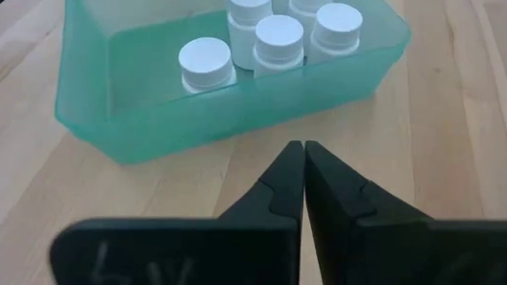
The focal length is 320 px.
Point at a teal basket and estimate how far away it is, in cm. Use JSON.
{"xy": [120, 125], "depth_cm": 19.6}
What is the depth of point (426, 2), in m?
0.38
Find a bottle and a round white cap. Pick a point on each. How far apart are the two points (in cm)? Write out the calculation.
Bottle: pixel (250, 8), depth: about 24.9 cm
Round white cap: pixel (205, 60), depth: about 21.2 cm
Gap in the image plane: about 5.5 cm
Depth gap = 24.9 - 21.2 = 3.7 cm
Distance = sqrt(gap in the image plane^2 + depth gap^2) = sqrt(5.5^2 + 3.7^2) = 6.6 cm
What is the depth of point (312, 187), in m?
0.09
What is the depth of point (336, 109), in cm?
27.6
